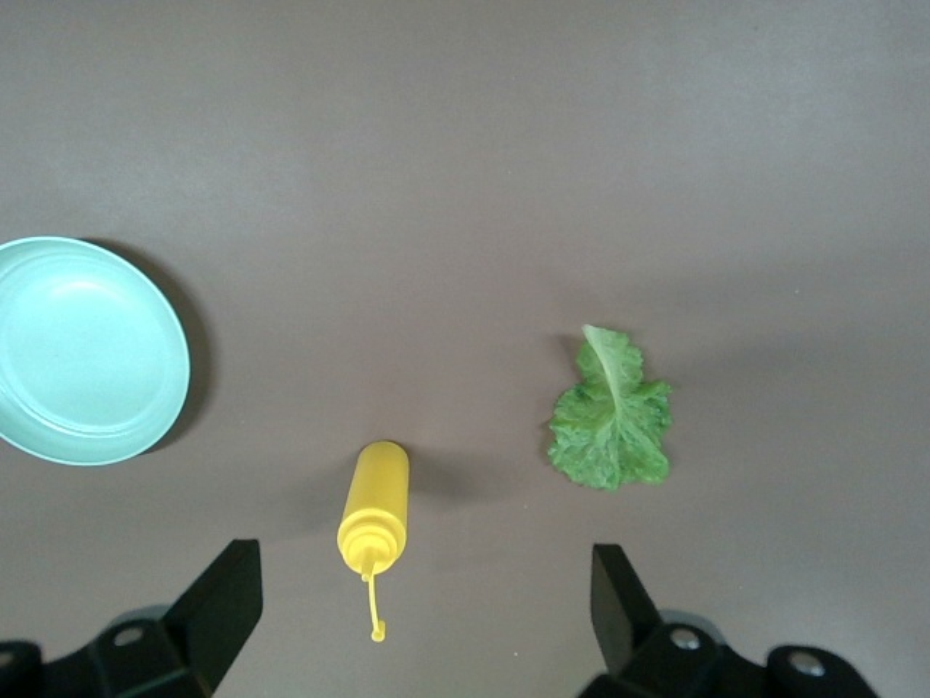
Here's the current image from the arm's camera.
- Taking image rows numbered from the top, is the row of the leaf minus the row of the yellow squeeze bottle at column 372, row 530 negative or positive?
= negative
- Seen from the wrist camera, if the yellow squeeze bottle at column 372, row 530 were carried over to a box held by the gripper, which way would the yellow squeeze bottle at column 372, row 530 move, right or left?
= right
- If a cloth is pulled across the picture starting from the right edge, which gets covered first: the leaf or the yellow squeeze bottle at column 372, row 530?
= the leaf
